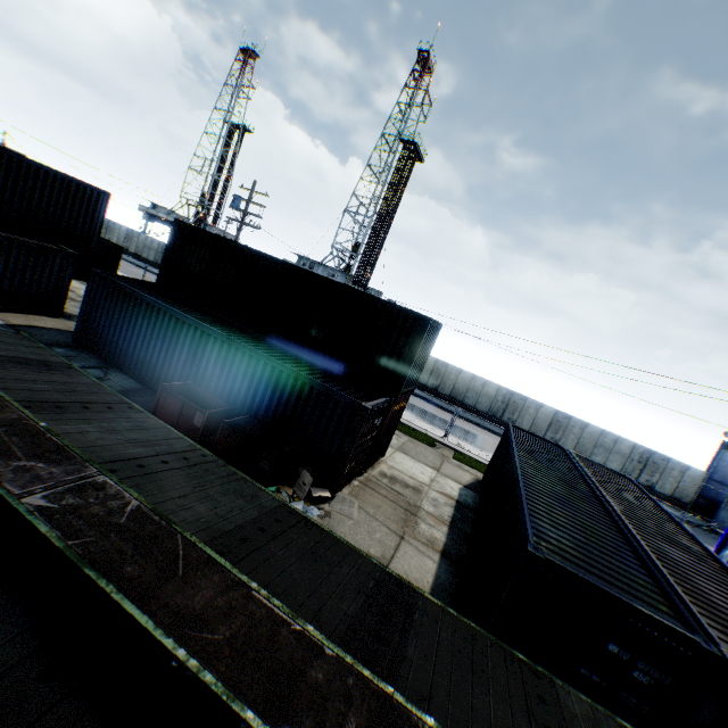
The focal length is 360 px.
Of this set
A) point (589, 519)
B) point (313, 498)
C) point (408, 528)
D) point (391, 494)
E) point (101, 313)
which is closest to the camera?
point (589, 519)

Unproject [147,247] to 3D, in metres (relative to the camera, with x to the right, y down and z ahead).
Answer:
(-27.96, -15.04, 46.97)

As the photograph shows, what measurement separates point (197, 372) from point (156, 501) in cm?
1044

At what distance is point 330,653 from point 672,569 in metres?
9.16

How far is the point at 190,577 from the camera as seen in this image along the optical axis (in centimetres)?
199

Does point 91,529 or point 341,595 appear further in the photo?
point 341,595

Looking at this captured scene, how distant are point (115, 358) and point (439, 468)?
45.9 ft

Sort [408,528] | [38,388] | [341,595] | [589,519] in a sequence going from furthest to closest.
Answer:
[408,528]
[589,519]
[38,388]
[341,595]

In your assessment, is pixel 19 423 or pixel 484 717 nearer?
pixel 484 717

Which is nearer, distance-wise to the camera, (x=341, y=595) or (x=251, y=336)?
(x=341, y=595)

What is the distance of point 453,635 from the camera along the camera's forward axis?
2.72 m

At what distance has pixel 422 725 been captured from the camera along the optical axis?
1.72 metres

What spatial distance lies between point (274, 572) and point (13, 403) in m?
2.41

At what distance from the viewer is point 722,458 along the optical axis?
27062 mm

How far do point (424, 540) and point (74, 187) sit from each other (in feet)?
66.5

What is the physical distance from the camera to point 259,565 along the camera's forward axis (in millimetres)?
2520

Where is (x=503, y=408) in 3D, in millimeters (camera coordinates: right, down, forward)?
(12406, 4000, 32406)

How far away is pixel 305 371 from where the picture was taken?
38.6 ft

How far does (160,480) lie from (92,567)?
1205mm

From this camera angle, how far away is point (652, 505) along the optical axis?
41.2 ft

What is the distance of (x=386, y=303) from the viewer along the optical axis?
1272 cm

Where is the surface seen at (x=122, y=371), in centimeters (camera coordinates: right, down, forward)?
(-893, 27, 1345)

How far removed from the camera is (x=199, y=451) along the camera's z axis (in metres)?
3.84
